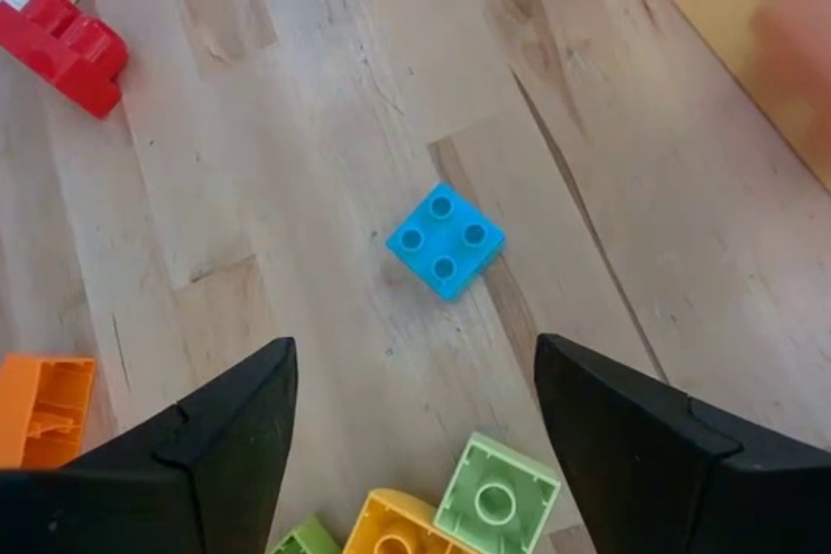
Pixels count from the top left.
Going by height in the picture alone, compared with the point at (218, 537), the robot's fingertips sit higher.
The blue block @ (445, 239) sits 8 cm from the gripper's fingertips.
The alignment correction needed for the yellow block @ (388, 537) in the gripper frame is 1 cm to the left and 9 cm down.
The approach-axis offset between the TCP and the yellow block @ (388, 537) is 4 cm.
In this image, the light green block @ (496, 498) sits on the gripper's right.
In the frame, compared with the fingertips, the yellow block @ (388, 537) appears lower.
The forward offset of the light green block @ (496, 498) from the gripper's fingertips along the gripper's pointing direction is 4 cm.
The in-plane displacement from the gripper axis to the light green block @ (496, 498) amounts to 3 cm to the right and 7 cm down.
